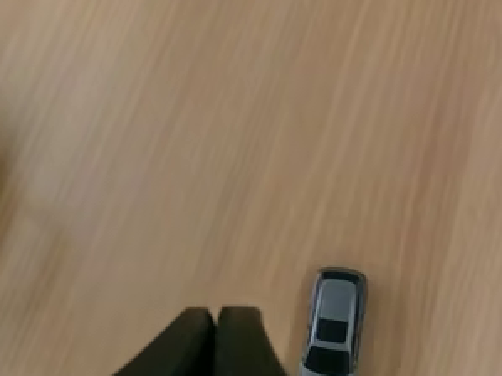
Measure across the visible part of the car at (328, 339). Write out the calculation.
Physical span ~ 2.4 cm
Endpoints: (308, 337), (359, 344)
Span in pixels = sqrt((359 - 308)**2 + (344 - 337)**2) = 51 px
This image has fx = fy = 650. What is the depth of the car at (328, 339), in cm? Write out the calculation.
Depth = focal length * physical span / span in pixels = 650 * 2.4 / 51 = 30.6 cm
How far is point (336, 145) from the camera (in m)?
0.353
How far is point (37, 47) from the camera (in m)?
0.375
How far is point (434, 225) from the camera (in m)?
0.337
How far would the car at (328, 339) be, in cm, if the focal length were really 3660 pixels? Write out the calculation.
Depth = focal length * physical span / span in pixels = 3660 * 2.4 / 51 = 172.2 cm
